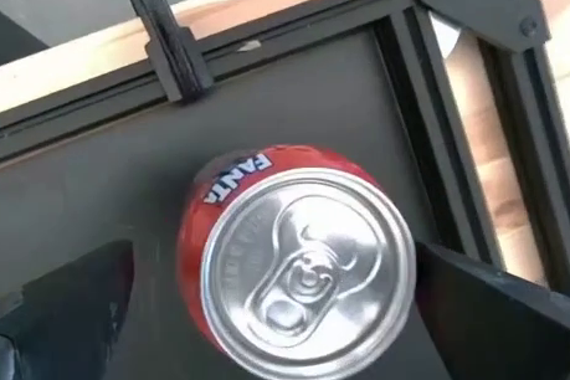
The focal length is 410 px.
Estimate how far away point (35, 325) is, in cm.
6.2
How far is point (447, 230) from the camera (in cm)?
22.2
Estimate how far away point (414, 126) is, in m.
0.215
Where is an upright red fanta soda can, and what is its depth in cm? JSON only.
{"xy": [296, 262], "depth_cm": 9.5}
